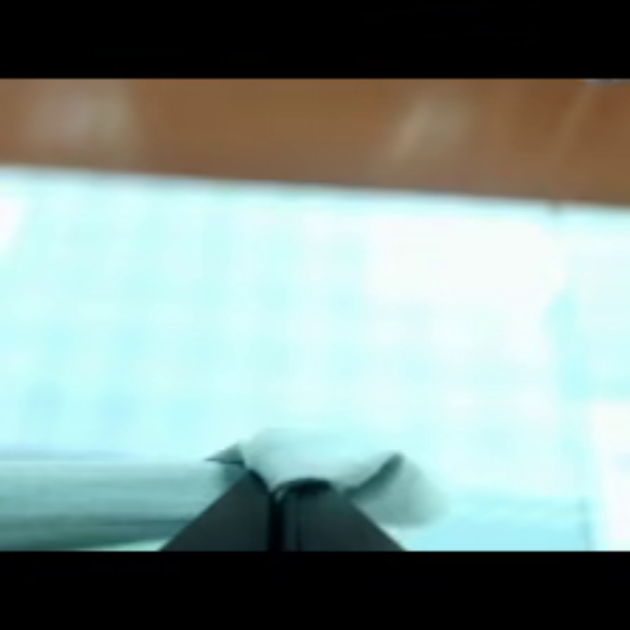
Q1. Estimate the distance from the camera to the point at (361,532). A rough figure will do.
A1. Roughly 6 in.

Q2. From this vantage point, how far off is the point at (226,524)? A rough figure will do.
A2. It's about 6 in away.

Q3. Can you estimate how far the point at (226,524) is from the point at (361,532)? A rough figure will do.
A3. It comes to 1 in.

